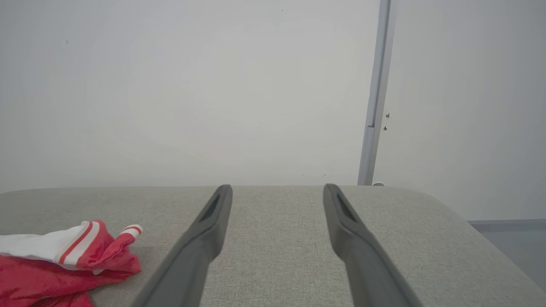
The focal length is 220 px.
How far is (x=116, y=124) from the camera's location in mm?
607

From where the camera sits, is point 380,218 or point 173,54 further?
point 173,54

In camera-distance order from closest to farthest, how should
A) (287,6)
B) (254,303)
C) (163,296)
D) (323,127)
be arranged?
(163,296), (254,303), (287,6), (323,127)

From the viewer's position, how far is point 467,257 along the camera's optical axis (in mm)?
301

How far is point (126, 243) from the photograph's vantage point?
23.8cm

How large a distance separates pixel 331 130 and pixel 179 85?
42.2 cm

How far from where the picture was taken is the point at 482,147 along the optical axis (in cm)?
68.8

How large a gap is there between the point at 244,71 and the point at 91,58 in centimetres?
38.6

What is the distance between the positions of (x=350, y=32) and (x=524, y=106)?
598 millimetres

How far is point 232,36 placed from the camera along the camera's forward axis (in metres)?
0.542

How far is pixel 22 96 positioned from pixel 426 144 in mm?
1167

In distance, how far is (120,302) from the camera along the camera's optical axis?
0.804 feet

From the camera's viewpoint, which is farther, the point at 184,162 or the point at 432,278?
the point at 184,162

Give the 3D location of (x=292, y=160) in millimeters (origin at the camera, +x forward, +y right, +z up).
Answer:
(654, 58, -22)

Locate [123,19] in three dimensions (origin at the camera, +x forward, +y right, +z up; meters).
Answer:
(0.522, -0.357, 0.320)

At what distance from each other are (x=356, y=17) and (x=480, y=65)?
39.4cm

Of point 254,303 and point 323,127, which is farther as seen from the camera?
point 323,127

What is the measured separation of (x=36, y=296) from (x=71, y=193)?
36.2 centimetres

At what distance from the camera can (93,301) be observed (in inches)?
9.58

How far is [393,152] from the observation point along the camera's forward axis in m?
0.699

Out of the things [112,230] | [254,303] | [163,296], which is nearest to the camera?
[163,296]

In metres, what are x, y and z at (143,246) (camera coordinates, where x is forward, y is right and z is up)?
(0.319, -0.185, -0.133)

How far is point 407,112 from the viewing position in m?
0.653
